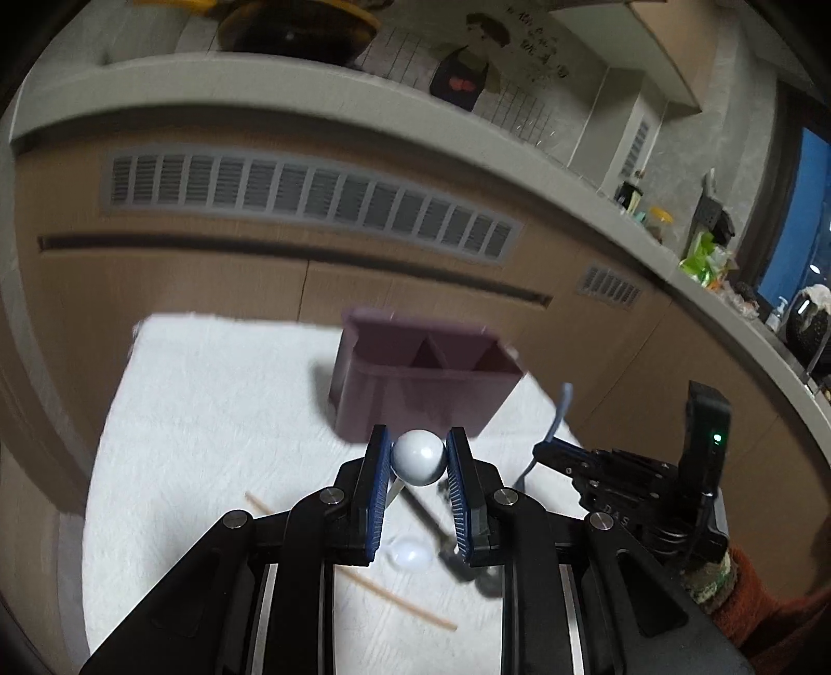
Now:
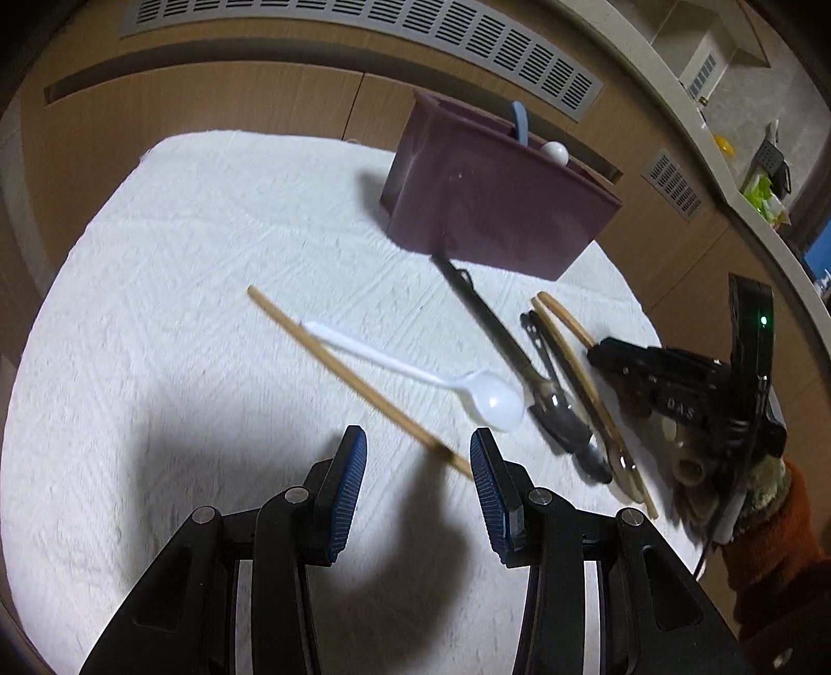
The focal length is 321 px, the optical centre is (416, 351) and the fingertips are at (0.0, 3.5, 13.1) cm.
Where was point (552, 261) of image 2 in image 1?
[474, 419]
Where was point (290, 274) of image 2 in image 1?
[270, 478]
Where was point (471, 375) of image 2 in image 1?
[394, 540]
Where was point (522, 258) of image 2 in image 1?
[446, 423]
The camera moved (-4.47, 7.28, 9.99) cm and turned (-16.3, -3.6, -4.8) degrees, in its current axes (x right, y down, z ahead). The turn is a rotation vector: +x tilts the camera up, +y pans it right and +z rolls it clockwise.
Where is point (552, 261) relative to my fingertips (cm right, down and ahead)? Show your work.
In image 1: (474, 419)
Lens distortion: too large to triangulate
Depth by eye ~ 26.4 cm
Right of the camera ~ 12.3 cm
Down from the camera ~ -8.1 cm
Offset = (right, down, depth) - fingertips = (12.3, -8.1, 26.4) - (0.0, 3.5, 13.1) = (12.3, -11.6, 13.3) cm
Is that point where the fingertips would close? no
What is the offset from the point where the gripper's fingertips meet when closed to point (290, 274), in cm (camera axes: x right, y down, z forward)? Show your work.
In image 1: (270, 478)
Lens distortion: too large to triangulate
Depth by eye ~ 17.4 cm
Right of the camera ~ -7.4 cm
Down from the camera ~ -4.5 cm
Offset = (right, down, depth) - fingertips = (-7.4, -4.5, 17.4) - (0.0, 3.5, 13.1) = (-7.4, -8.0, 4.3) cm
Is that point where the fingertips would close? no
